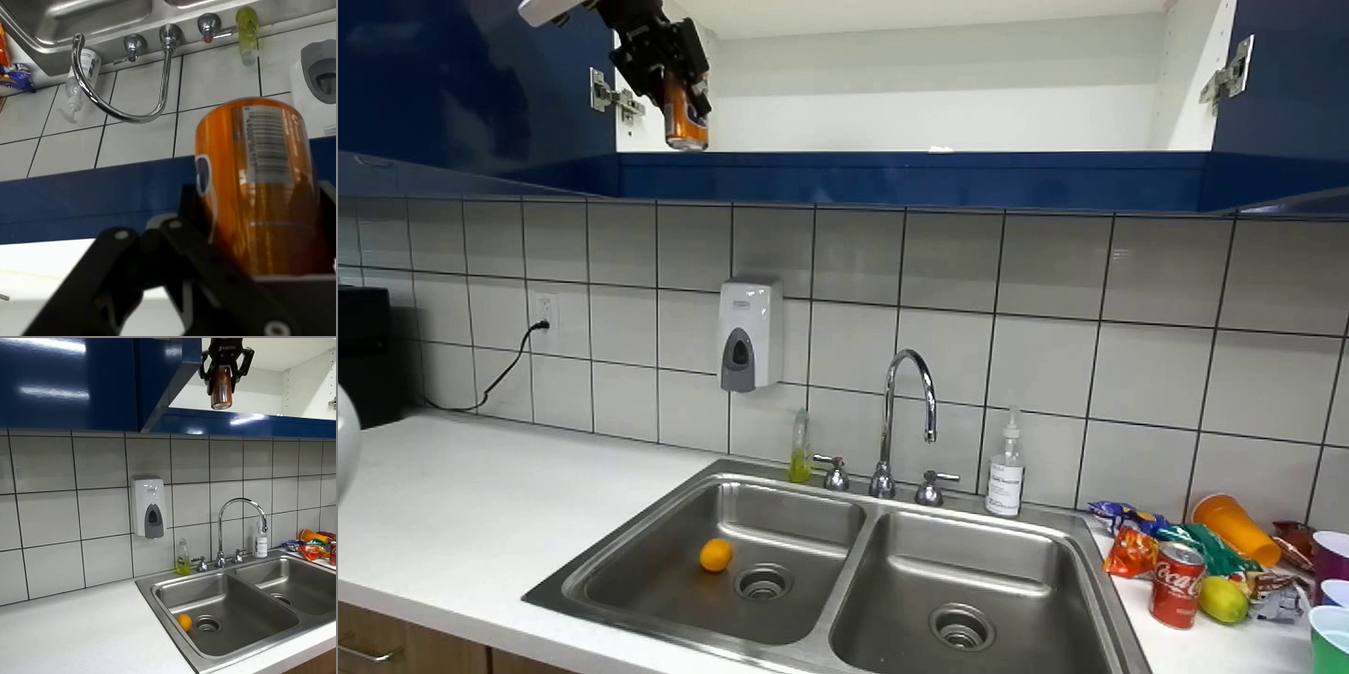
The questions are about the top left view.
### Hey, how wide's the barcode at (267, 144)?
Probably around 1.7 centimetres.

